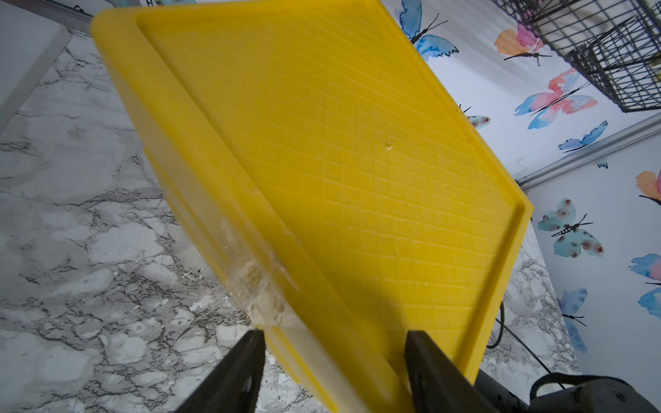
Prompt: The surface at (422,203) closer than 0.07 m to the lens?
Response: no

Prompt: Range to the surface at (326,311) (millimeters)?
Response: 79 mm

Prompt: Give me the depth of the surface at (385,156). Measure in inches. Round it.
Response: 5 in

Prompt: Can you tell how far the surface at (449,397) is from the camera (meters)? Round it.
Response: 0.06 m

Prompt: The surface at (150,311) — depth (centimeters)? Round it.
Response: 23 cm

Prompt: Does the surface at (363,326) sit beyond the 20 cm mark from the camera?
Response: no

